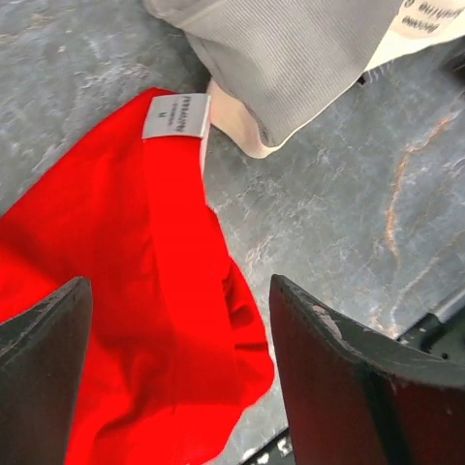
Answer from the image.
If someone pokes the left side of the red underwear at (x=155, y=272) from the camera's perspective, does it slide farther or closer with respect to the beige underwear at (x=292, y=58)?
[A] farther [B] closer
B

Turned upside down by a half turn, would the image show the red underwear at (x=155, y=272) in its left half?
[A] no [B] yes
A

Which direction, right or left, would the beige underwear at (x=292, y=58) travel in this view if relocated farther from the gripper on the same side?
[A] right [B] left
A

